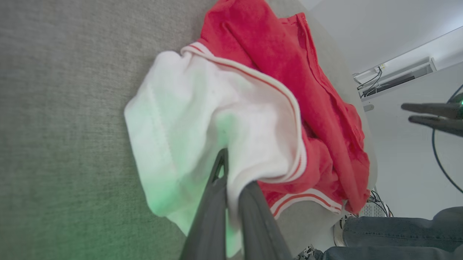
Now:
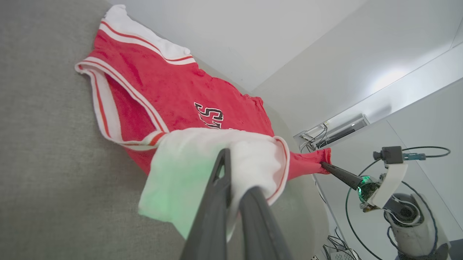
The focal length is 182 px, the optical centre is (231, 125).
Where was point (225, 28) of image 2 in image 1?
out of view
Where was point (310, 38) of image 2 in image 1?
out of view
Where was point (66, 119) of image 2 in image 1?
[145, 17]
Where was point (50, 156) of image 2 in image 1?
[134, 58]
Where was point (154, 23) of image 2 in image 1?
out of view
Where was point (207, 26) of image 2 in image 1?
out of view
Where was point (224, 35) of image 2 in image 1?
out of view
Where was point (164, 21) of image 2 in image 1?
out of view
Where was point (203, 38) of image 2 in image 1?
out of view
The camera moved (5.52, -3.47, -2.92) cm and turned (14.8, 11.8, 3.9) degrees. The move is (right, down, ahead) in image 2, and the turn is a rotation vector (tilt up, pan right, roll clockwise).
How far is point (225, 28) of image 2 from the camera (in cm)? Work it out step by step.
Match in image 1: out of view, so can't triangulate
Estimated depth ≈ 57.9 cm
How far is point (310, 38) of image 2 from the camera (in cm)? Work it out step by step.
Match in image 1: out of view, so can't triangulate
Estimated depth ≈ 70.9 cm
